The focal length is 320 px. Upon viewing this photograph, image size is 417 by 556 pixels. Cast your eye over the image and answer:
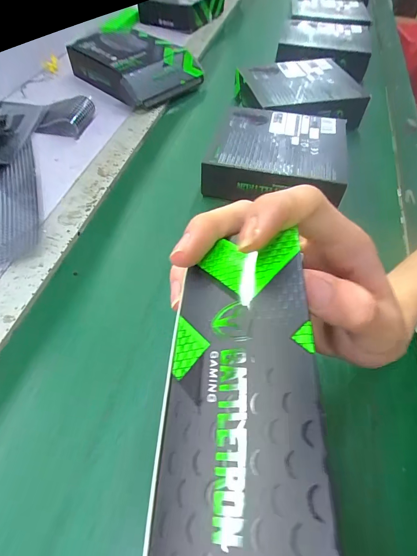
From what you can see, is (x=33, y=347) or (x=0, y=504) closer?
(x=0, y=504)

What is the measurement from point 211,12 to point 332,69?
35.9 cm

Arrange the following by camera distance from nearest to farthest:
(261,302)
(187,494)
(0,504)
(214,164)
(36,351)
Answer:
(187,494)
(261,302)
(0,504)
(36,351)
(214,164)

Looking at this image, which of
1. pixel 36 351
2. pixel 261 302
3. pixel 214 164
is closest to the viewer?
pixel 261 302

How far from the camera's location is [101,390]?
30.0 cm

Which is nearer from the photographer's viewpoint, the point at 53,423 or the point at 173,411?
the point at 173,411

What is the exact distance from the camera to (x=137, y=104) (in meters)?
0.559

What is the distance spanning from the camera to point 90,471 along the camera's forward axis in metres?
0.262

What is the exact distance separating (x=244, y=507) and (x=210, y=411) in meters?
0.028

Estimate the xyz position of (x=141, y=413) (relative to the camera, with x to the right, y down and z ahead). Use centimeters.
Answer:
(-5.9, 12.0, 28.3)

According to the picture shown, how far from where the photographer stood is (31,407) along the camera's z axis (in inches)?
11.36

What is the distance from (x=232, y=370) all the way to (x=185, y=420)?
0.89 inches

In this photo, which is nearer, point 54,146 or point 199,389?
point 199,389

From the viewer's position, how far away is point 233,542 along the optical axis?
82mm

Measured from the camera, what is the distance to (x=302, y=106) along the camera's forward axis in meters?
0.497

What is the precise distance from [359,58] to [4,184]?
687 millimetres

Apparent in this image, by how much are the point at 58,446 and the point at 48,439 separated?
0.012m

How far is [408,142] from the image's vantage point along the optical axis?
1.770 ft

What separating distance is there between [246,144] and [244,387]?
0.400 meters

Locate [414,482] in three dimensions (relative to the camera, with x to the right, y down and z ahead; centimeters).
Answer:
(16.7, 16.6, 26.2)

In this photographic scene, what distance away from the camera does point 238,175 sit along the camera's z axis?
0.405m

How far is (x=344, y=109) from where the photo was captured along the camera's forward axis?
529 mm

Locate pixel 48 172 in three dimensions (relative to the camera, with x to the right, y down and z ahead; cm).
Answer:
(-23.2, -15.2, 46.6)
